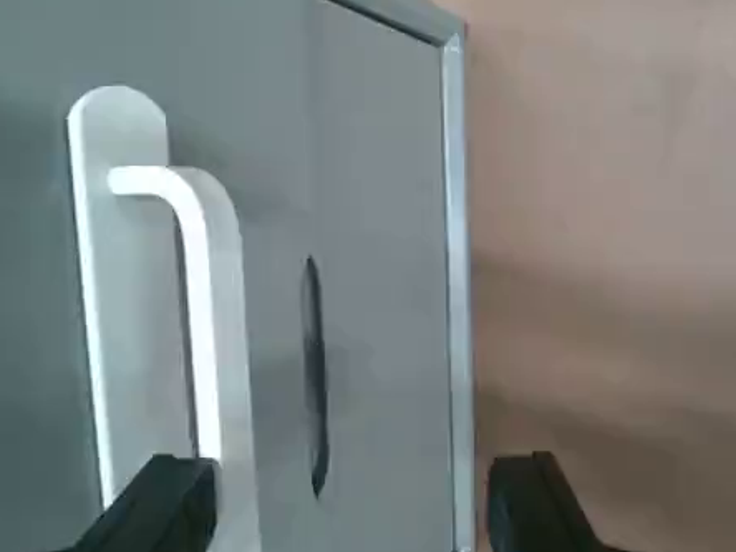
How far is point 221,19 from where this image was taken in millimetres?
203

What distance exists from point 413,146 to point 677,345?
0.587 feet

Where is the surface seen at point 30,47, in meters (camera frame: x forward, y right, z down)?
(0.148, -0.077, -0.052)

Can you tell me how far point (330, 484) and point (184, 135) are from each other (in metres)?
0.161

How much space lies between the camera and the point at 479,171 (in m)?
0.383

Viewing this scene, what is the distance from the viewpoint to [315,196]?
25.8cm

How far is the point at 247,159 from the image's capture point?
8.47 inches

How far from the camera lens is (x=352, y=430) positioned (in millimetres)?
293

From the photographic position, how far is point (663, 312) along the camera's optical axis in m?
0.342

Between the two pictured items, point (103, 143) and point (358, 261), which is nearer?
point (103, 143)

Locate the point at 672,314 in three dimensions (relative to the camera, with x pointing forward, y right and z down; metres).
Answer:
(0.340, 0.165, 0.021)

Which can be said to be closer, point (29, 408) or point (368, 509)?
point (29, 408)

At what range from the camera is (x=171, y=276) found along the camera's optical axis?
0.175 m

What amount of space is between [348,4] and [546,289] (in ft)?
0.638

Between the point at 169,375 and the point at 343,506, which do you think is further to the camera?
the point at 343,506

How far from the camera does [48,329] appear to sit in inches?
6.09

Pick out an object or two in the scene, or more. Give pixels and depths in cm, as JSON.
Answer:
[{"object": "white handle", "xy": [201, 357], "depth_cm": 15.6}]
